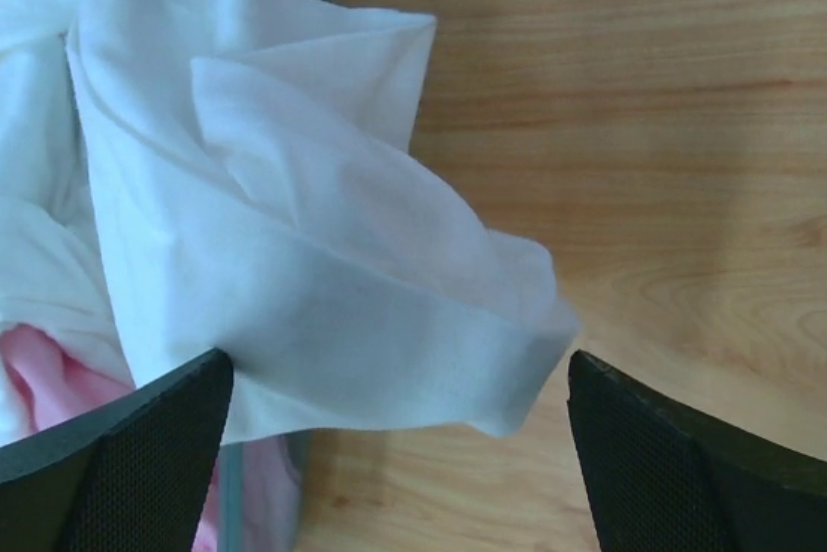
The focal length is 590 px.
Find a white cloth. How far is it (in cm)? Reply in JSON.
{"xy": [275, 231], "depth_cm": 12.3}
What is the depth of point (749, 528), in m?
0.071
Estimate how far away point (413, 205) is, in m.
0.132
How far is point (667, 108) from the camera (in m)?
0.166
